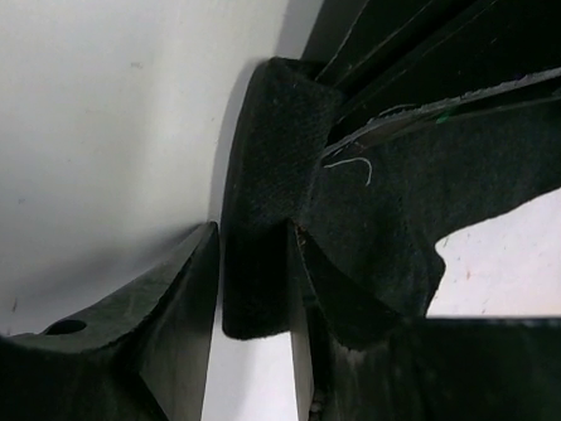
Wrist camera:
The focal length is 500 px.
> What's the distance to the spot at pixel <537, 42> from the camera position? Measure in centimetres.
10.3
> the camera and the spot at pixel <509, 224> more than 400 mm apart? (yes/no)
no
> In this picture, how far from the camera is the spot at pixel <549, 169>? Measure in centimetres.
23.8
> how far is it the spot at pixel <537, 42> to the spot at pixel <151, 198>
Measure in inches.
4.0
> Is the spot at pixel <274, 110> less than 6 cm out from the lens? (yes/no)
no
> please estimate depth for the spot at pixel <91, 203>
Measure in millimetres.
126
